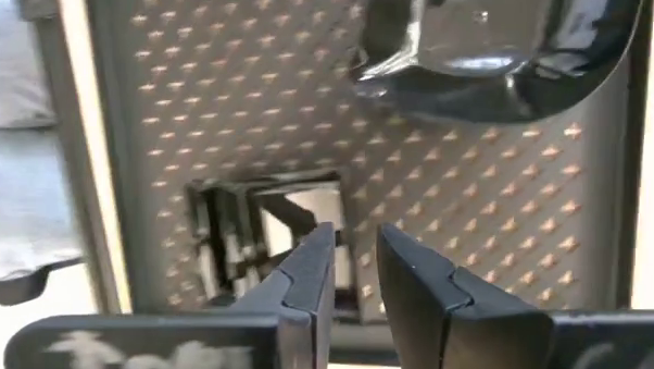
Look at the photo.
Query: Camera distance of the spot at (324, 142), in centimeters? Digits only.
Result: 16.2
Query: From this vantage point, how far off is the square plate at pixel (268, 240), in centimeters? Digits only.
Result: 17.0
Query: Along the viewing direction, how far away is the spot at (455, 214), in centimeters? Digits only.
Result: 15.6
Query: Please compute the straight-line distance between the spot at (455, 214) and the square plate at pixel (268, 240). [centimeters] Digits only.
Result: 8.7
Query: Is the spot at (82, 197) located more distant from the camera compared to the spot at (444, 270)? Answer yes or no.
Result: yes
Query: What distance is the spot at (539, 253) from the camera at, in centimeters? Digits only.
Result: 15.2
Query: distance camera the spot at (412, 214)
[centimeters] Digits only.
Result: 16.0
